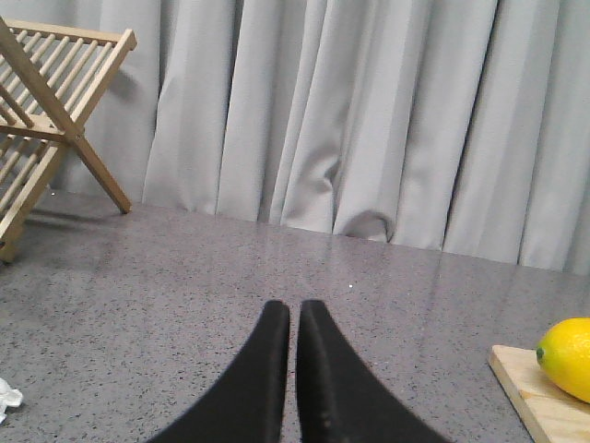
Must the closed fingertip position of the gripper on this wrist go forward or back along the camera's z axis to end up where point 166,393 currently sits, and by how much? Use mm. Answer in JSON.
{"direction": "forward", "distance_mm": 205}

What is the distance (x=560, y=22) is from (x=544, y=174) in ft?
0.736

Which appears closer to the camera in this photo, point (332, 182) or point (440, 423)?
point (440, 423)

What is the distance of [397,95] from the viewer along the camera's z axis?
673 millimetres

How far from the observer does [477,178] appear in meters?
0.705

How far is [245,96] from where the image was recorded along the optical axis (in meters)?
0.709

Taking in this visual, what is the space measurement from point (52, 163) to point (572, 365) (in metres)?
0.531

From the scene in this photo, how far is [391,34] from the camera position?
26.17 inches

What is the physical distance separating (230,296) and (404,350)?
18.2cm

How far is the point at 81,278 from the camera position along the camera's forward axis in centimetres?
47.5

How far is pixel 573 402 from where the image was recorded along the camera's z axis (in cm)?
34.5

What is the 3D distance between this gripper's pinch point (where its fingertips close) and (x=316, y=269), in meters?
0.481

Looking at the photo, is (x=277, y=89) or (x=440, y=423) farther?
(x=277, y=89)

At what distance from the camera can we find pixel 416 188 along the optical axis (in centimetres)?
73.5

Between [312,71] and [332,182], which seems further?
[332,182]

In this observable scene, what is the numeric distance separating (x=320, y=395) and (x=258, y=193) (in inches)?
27.03

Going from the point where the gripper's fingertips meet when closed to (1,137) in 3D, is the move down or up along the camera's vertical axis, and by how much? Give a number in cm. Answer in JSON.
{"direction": "up", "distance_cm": 11.2}

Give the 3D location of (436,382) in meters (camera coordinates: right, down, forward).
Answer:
(0.117, 0.149, 0.382)

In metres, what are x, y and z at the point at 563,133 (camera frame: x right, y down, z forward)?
(0.404, -0.105, 0.692)

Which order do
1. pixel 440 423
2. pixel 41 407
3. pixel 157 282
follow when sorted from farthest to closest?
pixel 157 282
pixel 440 423
pixel 41 407

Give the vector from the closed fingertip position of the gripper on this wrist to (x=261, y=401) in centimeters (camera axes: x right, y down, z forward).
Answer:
(-0.5, -0.2, -4.6)

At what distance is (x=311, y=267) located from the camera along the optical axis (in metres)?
0.598

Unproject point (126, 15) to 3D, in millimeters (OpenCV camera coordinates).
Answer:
(-257, -286, 698)

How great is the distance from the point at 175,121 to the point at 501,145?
50.1 cm

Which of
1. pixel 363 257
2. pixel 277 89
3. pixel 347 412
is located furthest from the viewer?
pixel 277 89

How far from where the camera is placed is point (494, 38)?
0.668 metres

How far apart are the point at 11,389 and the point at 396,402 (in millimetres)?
316
